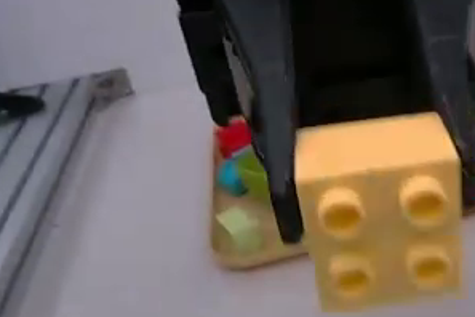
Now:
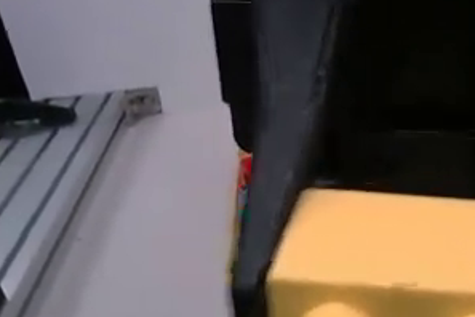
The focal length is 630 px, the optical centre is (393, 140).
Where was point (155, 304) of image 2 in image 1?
[140, 280]
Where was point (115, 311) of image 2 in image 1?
[100, 290]
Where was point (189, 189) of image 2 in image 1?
[165, 166]
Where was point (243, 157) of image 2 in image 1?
[217, 131]
